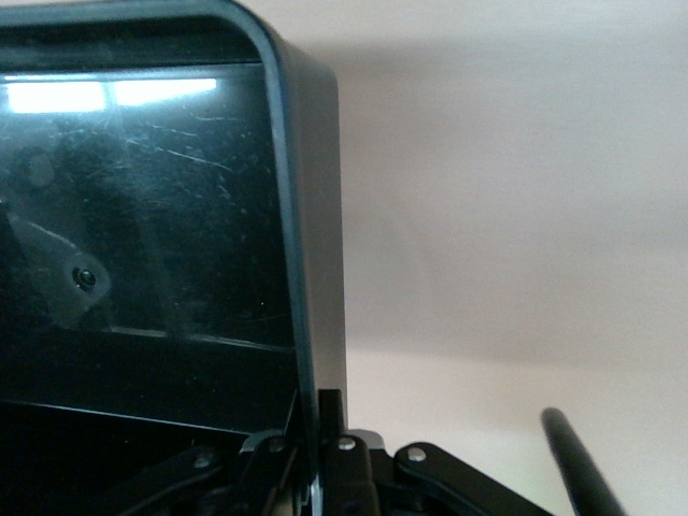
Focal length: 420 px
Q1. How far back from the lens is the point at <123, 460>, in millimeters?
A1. I'd estimate 260 mm.

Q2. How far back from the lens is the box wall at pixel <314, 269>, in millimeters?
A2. I'd estimate 127 mm.

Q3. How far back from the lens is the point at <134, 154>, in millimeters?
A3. I'd estimate 222 mm.

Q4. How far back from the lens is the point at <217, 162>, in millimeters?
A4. I'd estimate 217 mm.

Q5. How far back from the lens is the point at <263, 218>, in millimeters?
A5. I'd estimate 226 mm.

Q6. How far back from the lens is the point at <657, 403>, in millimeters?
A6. I'd estimate 377 mm.

